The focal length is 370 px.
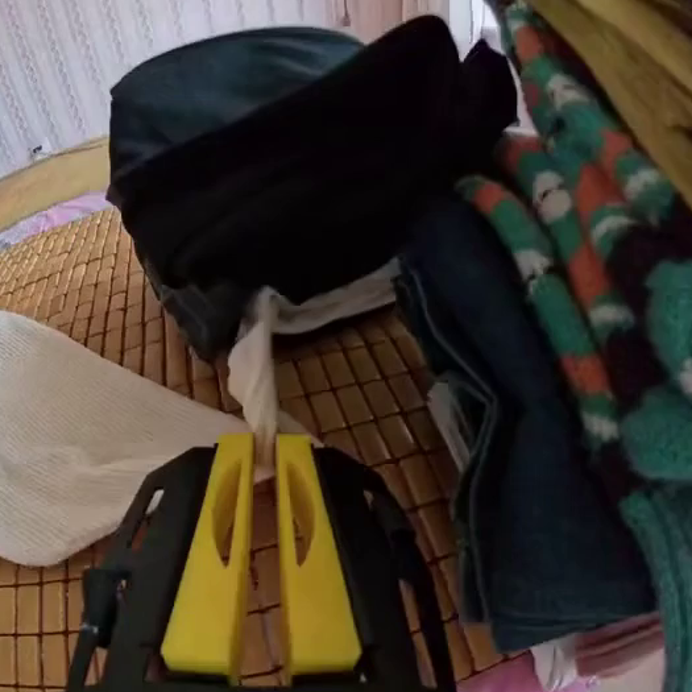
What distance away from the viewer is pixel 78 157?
115.6 centimetres

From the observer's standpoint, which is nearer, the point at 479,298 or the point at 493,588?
the point at 493,588

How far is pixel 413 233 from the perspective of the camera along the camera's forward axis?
0.706 ft

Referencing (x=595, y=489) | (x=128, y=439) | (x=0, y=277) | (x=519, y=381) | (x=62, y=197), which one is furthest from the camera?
(x=62, y=197)

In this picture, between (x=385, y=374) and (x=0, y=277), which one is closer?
(x=385, y=374)

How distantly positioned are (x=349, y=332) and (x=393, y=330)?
1.89 inches

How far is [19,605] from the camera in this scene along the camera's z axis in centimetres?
16.8

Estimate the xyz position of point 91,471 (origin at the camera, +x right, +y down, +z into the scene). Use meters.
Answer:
(-0.218, 0.101, 0.257)

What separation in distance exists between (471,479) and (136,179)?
246mm

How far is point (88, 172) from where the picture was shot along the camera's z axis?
3.139 ft

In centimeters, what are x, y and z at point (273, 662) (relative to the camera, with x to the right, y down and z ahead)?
(-3.6, 19.3, 17.2)

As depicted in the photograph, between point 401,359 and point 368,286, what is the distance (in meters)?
0.088

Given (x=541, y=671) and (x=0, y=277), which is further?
(x=0, y=277)

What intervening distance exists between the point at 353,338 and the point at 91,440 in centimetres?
28.4

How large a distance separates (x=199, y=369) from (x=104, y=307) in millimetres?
208

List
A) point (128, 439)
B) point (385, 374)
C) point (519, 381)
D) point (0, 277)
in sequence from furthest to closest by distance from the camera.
1. point (0, 277)
2. point (385, 374)
3. point (128, 439)
4. point (519, 381)

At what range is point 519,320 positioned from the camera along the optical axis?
0.558 ft

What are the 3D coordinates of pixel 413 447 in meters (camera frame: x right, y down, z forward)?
(0.060, 0.084, 0.314)

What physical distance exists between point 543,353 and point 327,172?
13.6 cm

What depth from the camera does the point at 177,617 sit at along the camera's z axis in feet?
0.163

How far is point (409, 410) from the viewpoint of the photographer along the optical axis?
0.340 meters

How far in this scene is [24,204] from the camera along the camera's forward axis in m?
0.846

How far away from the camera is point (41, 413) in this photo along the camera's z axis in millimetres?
300
